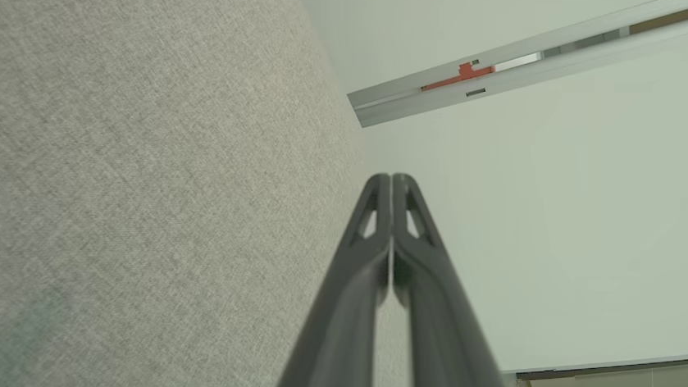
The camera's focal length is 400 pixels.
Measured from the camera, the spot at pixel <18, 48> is 14 cm away.
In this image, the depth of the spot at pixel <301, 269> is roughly 28 cm.
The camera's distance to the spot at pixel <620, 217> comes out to 79 cm.
